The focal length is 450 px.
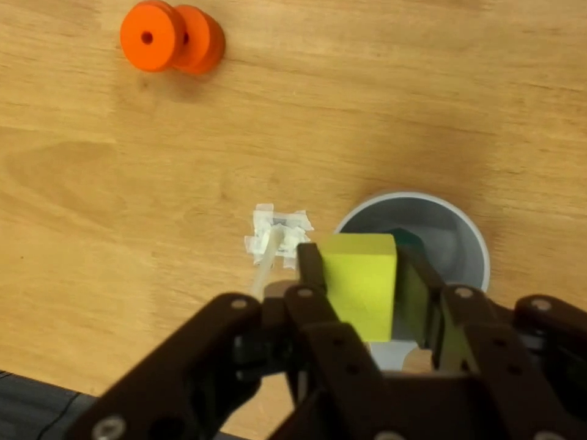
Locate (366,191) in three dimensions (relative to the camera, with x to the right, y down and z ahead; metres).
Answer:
(0.047, -0.019, 0.295)

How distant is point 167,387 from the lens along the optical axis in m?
0.088

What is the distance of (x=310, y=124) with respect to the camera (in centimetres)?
29.1

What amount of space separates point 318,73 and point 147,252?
0.589 feet

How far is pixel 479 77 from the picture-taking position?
0.876ft

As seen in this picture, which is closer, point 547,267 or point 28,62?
point 547,267

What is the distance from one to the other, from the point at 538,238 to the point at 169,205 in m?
0.245

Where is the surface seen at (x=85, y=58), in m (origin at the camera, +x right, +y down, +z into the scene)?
(-0.145, -0.113, 0.308)

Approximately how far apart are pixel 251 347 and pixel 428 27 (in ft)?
0.745

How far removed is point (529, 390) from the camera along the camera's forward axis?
0.273 ft

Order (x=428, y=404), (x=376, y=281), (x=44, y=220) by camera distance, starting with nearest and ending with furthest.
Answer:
(x=428, y=404) < (x=376, y=281) < (x=44, y=220)

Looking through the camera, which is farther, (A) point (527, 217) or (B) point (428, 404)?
(A) point (527, 217)

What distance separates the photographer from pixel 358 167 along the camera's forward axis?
0.958 feet

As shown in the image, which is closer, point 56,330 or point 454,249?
point 454,249

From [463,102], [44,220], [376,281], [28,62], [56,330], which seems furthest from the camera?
[56,330]

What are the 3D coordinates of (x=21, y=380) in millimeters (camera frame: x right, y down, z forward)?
(-832, 491, 1336)

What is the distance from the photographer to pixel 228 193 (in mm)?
312

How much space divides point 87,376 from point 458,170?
332 mm

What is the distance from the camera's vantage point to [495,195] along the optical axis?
0.281 meters

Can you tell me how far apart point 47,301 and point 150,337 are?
94 millimetres

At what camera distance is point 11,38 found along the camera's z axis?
314 mm

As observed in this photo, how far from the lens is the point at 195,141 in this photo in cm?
30.7

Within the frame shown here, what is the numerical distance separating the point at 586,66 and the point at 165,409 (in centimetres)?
28.1
